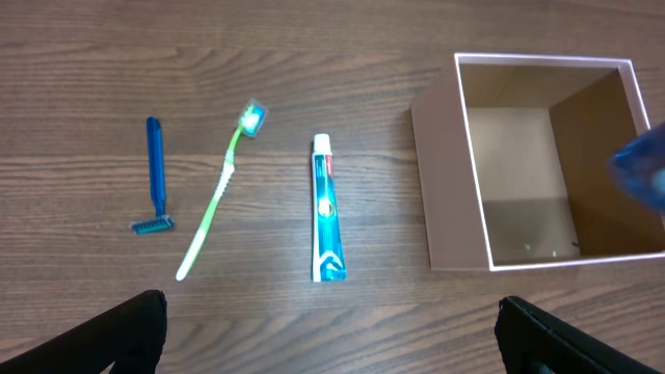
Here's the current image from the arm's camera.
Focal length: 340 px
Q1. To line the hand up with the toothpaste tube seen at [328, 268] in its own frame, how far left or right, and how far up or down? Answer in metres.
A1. 0.004 metres to the left; 0.138 metres down

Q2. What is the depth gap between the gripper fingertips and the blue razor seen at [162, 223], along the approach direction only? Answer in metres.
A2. 0.192 metres

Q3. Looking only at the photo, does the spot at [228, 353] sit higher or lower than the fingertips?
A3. Lower

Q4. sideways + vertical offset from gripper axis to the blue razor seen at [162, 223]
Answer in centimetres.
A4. 15.7 centimetres to the left; 9.3 centimetres down

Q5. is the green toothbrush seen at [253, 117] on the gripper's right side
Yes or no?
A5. No

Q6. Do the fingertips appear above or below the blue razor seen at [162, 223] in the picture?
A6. Below

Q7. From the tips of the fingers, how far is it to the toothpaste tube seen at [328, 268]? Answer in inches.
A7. 9.1 inches

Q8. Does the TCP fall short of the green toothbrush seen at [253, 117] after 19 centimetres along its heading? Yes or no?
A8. Yes

